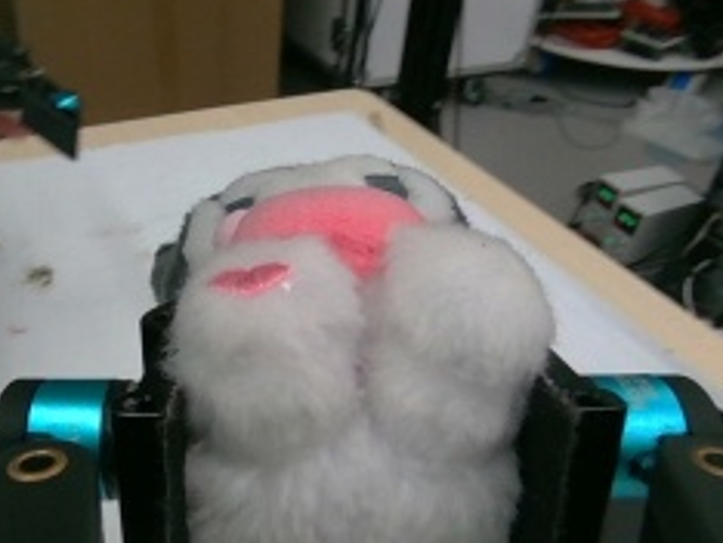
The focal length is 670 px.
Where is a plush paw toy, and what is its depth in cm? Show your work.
Pixel: (363, 328)
Endpoints: (190, 419), (535, 371)
Size in pixels = sqrt((535 - 190)^2 + (419 - 371)^2) = 348 px
Physical size: about 4.3 cm
Depth = focal length * physical size / size in pixels = 670 * 4.3 / 348 = 8.3 cm
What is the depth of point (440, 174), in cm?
61.4
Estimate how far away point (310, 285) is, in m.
0.083
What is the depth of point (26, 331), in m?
0.404
